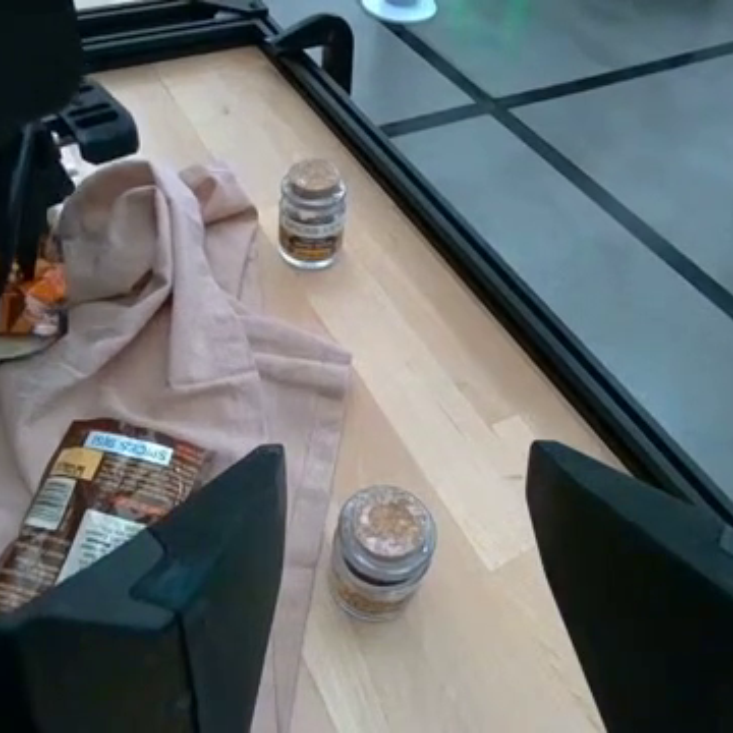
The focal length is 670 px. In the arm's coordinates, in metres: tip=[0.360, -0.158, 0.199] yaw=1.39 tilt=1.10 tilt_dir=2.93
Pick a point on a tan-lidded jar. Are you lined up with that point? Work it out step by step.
Tan-lidded jar: pixel (383, 548)
Where the gripper would land if it went straight down: below the picture
Gap right in the picture ~ 0.015 m
Gap up in the picture ~ 0.061 m
Picture right, in the arm's axes = (cos(yaw), sin(yaw)) = (cos(1.39), sin(1.39)) = (0.180, 0.984)
Picture up, in the arm's axes = (-sin(yaw), cos(yaw)) = (-0.984, 0.180)
Move = gap right * picture right + gap up * picture up = 0.015 * (0.180, 0.984) + 0.061 * (-0.984, 0.180) = (-0.057, 0.026) m
Target = tip + move = (0.360, -0.158) + (-0.057, 0.026) = (0.303, -0.132) m
Distance to move = sqrt((-0.057)**2 + 0.026**2) = 0.063 m
Lined up (within 0.02 m)? 0.063 >= 0.02, so no
